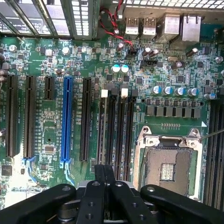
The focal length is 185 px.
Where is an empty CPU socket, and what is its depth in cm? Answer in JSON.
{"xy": [167, 164], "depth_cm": 20.6}
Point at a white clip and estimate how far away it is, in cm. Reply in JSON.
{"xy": [103, 93], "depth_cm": 18.8}
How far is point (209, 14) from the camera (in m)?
0.170
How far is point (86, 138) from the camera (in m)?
0.203
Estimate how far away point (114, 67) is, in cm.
19.5
